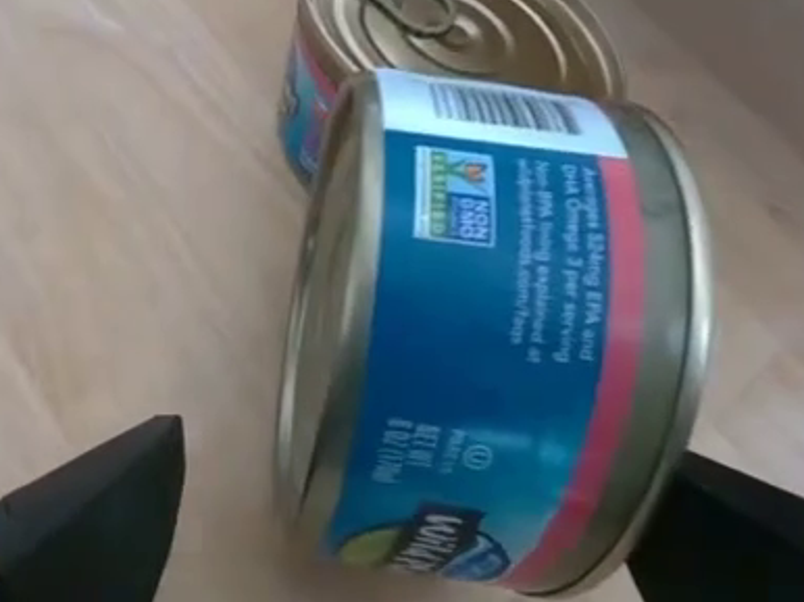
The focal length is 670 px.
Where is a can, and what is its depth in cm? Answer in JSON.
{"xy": [498, 340], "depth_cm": 7.8}
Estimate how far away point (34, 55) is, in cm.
17.8
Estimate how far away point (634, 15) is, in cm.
28.4
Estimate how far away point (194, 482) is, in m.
0.136
